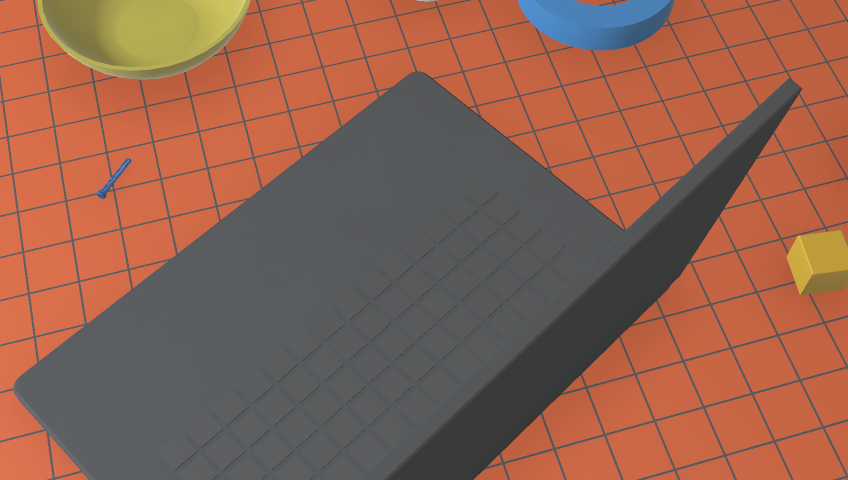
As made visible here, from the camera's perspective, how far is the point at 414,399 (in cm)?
68.0

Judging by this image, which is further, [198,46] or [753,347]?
[198,46]

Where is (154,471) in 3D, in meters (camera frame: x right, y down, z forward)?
(-0.150, 0.129, 0.658)

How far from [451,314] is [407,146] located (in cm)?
12.6

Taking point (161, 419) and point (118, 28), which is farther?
point (118, 28)

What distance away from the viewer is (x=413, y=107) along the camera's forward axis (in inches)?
31.06

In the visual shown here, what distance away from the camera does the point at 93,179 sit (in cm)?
77.3

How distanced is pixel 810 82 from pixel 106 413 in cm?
51.4

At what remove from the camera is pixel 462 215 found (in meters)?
0.74

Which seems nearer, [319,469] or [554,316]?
[554,316]

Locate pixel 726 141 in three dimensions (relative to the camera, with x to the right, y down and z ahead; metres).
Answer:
(0.135, -0.044, 0.526)

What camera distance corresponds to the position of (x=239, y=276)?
2.370 feet

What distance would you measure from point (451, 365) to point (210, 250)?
16.8 centimetres

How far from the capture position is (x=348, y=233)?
2.423ft

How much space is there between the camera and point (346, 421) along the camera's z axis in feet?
2.21

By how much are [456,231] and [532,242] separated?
0.157 ft

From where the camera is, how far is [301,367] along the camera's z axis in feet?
2.27
